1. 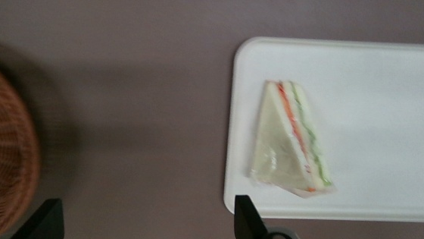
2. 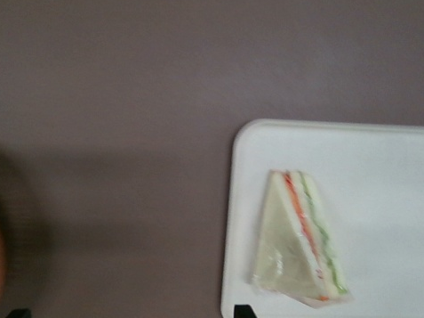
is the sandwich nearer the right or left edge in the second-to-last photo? right
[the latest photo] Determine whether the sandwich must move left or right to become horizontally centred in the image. left
